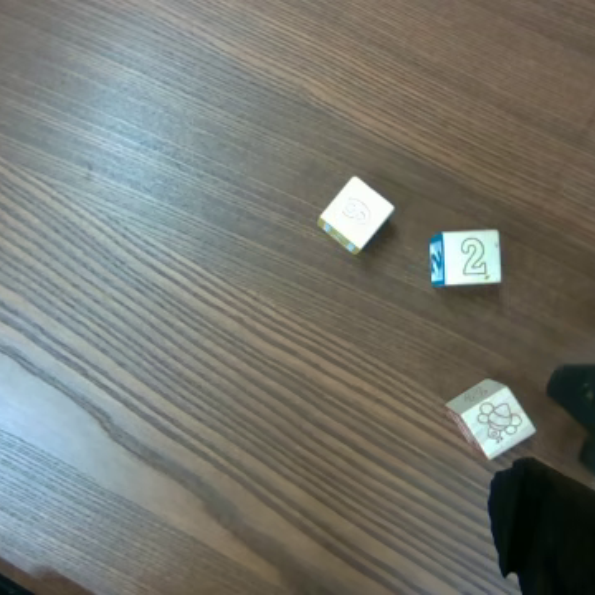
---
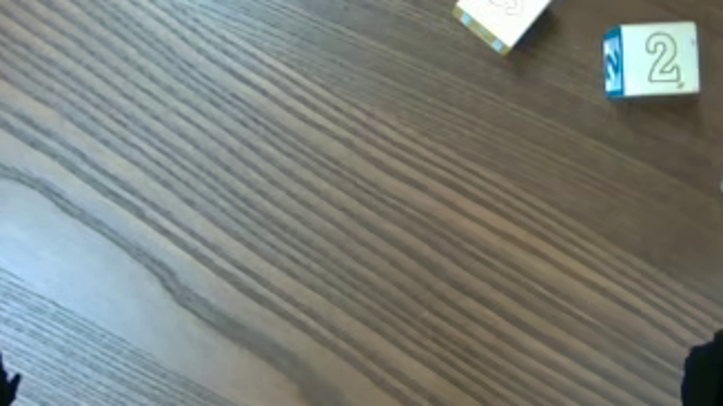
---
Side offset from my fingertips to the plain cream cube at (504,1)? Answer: right: 60mm
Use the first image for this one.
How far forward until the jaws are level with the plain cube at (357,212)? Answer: 217mm
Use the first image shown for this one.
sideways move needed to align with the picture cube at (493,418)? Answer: right: 133mm
